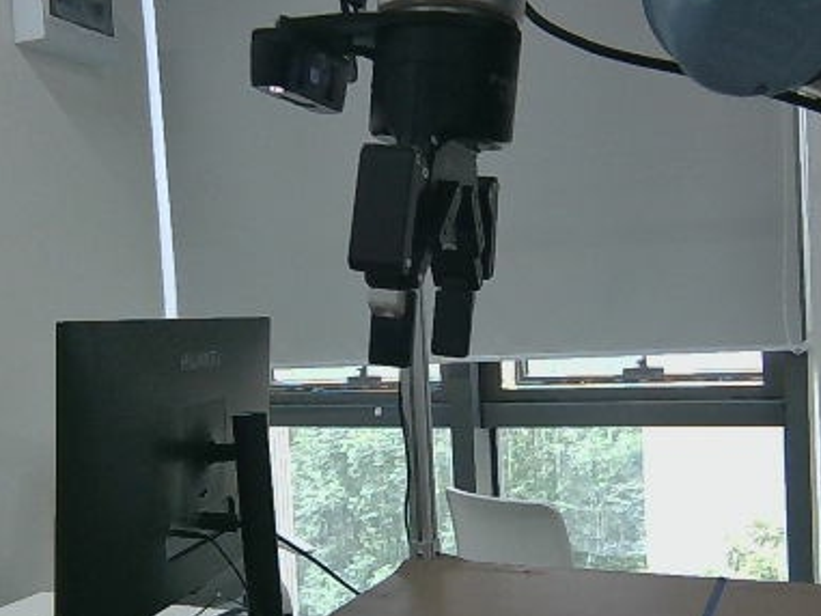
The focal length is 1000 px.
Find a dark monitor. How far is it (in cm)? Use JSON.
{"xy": [164, 505], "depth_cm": 107.9}
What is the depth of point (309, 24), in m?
0.496
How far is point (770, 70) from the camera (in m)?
0.419
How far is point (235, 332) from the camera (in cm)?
126.2
